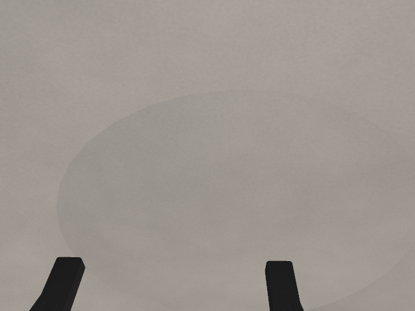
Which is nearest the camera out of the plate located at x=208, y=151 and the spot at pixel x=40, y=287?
the plate located at x=208, y=151

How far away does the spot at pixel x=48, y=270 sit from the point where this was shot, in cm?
around 15.0 cm

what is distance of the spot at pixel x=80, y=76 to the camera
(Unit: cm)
around 8.4 cm

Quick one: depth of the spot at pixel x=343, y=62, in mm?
around 81 mm

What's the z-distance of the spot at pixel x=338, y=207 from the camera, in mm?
around 122 mm

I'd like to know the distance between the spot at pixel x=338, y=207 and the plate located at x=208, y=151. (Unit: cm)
around 5.5 cm

